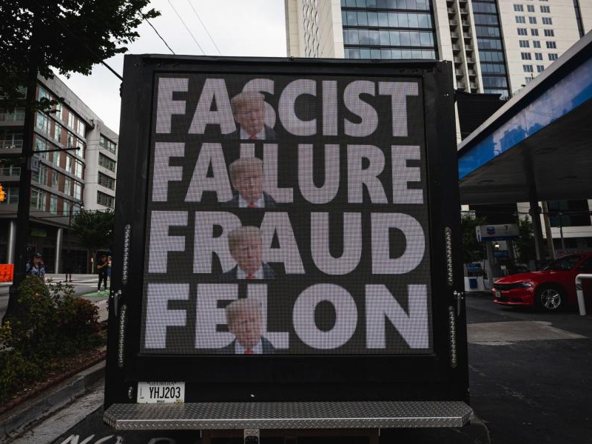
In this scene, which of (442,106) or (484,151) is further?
(484,151)

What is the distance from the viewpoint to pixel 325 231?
2.80 meters

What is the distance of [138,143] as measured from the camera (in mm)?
2786

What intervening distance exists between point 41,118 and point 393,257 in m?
51.3

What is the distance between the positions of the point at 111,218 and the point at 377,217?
52961mm

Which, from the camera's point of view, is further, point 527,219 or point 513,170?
point 527,219

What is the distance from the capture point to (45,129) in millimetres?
43756

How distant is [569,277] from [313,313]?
484 inches

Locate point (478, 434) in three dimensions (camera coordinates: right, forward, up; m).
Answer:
(1.75, 3.74, -2.04)

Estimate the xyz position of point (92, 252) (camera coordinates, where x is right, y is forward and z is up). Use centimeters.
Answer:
(-2783, 5200, -420)

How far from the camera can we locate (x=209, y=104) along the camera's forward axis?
2.86 m

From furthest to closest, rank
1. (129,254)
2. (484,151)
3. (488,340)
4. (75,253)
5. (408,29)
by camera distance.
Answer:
(408,29)
(75,253)
(484,151)
(488,340)
(129,254)

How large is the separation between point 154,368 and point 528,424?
377 cm

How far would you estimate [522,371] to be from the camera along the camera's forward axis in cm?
596

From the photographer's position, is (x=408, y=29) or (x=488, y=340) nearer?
(x=488, y=340)

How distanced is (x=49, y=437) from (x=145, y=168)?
3.09 metres

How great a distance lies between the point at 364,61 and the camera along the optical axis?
294 centimetres

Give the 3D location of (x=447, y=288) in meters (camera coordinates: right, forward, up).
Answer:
(1.08, 2.78, -0.48)

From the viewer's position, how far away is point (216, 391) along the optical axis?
2653mm

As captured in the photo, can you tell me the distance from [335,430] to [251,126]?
2252 mm

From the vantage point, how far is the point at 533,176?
17810mm

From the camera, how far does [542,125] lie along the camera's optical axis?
36.3 feet

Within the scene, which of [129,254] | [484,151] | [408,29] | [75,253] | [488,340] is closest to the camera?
[129,254]
